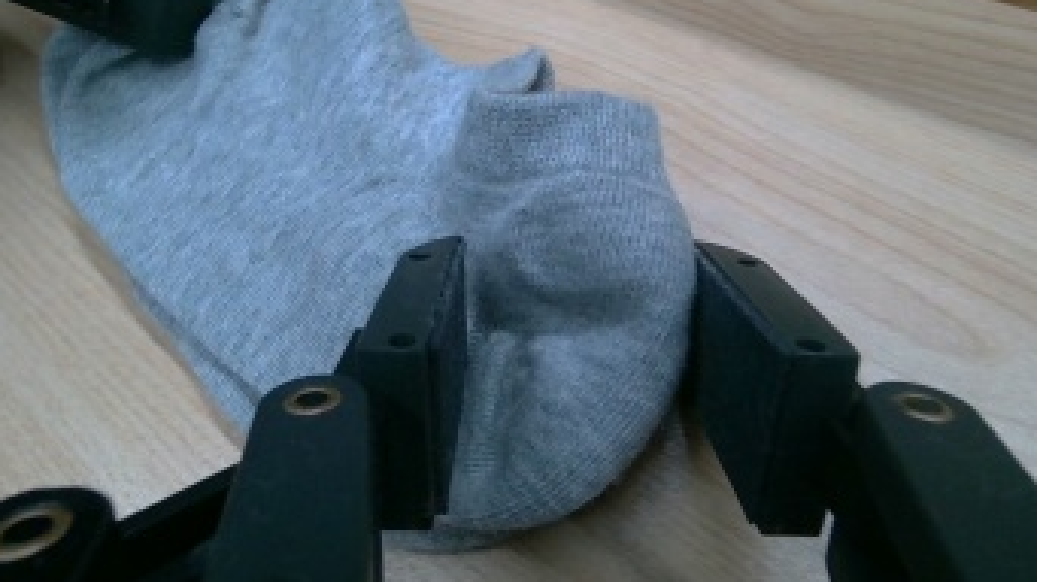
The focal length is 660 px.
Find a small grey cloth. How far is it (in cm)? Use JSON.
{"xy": [274, 159], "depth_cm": 12.4}
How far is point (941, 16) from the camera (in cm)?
14.6
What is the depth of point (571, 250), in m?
0.083
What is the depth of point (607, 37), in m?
0.157
